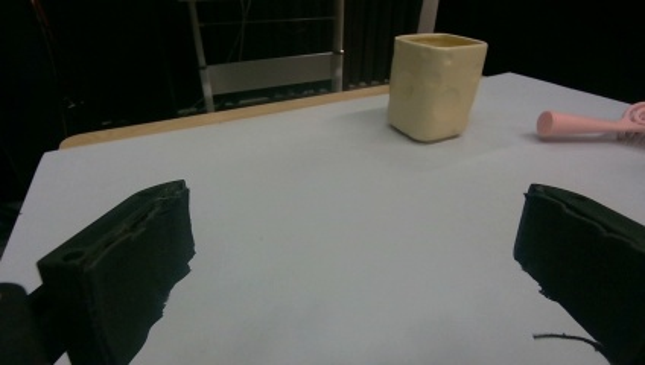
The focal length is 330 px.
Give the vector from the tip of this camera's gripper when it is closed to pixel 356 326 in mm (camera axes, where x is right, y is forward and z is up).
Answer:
(11, 82, -78)

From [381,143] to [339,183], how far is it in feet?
0.338

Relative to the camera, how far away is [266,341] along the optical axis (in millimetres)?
188

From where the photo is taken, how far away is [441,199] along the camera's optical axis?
0.999 ft

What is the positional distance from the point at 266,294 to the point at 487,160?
0.286 m

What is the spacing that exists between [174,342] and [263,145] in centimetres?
24.9

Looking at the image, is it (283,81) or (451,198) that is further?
(283,81)

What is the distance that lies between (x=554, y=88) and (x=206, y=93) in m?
1.491

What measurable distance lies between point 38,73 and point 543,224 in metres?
1.344

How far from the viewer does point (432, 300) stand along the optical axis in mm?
212

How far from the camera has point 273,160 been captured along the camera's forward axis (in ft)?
1.194

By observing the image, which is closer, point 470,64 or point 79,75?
point 470,64

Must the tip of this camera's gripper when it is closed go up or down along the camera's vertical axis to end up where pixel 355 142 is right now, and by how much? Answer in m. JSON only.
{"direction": "up", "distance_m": 0.057}

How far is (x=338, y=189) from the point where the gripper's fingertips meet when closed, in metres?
0.204

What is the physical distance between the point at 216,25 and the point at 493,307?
1.910 meters

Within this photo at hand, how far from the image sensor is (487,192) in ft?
1.032

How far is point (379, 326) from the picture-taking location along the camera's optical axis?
0.643 ft

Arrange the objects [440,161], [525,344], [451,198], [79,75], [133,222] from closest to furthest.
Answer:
[133,222] → [525,344] → [451,198] → [440,161] → [79,75]

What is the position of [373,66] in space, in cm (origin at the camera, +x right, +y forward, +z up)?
(34.1, 220.7, 78.2)

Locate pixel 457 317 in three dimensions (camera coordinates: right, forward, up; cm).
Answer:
(8.2, 20.1, -8.2)

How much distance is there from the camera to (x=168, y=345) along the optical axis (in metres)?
0.185

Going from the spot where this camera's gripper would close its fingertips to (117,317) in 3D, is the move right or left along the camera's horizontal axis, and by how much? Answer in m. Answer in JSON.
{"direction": "left", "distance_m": 0.048}

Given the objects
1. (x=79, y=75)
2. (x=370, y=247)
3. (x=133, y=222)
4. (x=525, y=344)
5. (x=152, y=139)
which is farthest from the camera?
(x=79, y=75)

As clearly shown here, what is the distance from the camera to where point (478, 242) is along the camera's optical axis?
0.844ft

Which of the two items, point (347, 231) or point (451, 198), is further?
point (451, 198)

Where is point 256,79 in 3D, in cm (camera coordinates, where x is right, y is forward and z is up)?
(-35.7, 178.2, 55.7)

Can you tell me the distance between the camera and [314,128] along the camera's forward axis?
1.430ft
